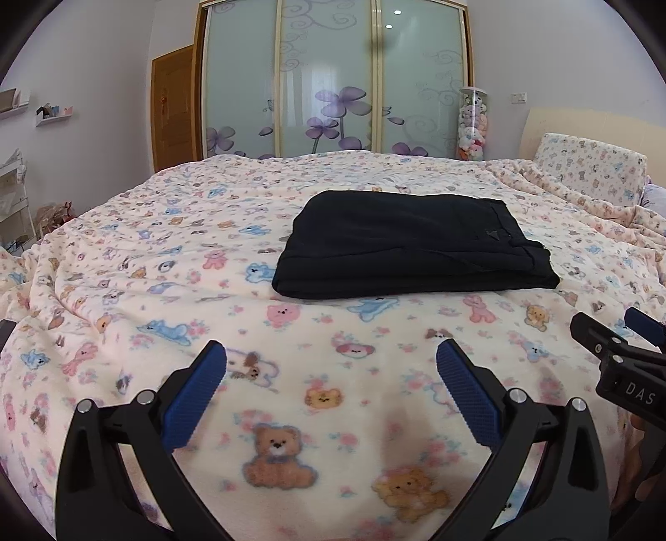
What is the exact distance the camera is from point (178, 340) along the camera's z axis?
16.9 centimetres

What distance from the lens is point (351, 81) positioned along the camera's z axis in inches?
67.95

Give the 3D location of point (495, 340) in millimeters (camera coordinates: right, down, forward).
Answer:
(134, 55, 173)

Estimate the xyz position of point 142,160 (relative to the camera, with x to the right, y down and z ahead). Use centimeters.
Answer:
(-237.5, -140.9, 232.3)

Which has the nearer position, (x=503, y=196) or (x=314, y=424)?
(x=314, y=424)

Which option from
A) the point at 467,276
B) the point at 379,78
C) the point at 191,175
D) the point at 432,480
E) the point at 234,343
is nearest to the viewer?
the point at 432,480

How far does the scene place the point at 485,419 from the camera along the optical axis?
0.061 m

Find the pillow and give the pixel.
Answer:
[591,167]

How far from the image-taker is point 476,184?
2.494ft

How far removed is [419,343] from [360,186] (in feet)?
1.534

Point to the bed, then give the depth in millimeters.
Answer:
[125,258], 302 millimeters

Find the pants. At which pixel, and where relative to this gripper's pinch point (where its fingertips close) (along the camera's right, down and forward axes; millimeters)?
(408, 246), offset (75, -61, 113)

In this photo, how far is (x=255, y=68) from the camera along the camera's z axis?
5.362ft

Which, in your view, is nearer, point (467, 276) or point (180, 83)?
point (467, 276)

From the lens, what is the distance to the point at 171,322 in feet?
0.598

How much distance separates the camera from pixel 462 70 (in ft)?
5.188

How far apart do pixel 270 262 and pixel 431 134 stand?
2284 millimetres

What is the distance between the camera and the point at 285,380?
147mm

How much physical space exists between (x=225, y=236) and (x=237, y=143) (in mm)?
2105

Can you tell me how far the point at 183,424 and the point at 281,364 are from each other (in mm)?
101
